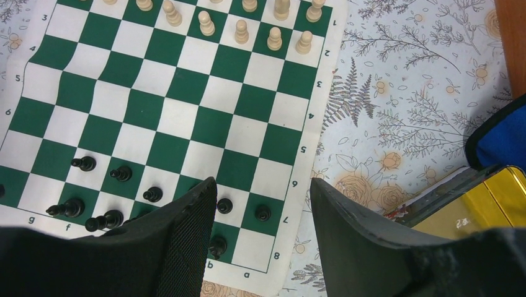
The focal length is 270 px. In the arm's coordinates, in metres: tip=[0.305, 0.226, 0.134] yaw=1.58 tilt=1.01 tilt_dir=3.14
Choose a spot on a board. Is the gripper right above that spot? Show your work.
Board: at (185, 105)
Spot straight below the gripper: (263, 185)
Gap right in the picture ≈ -0.082 m
Gap up in the picture ≈ 0.085 m
Picture right, in the arm's axes = (cos(yaw), sin(yaw)) = (cos(1.58), sin(1.58)) = (-0.009, 1.000)
Picture up, in the arm's axes = (-sin(yaw), cos(yaw)) = (-1.000, -0.009)
Move = gap right × picture right + gap up × picture up = -0.082 × (-0.009, 1.000) + 0.085 × (-1.000, -0.009) = (-0.084, -0.083) m
New position = tip + move = (0.305, 0.226) + (-0.084, -0.083) = (0.221, 0.143) m
Distance to move = √((-0.084)² + (-0.083)²) = 0.118 m
Lined up (within 0.02 m)? 0.118 ≥ 0.02, so no
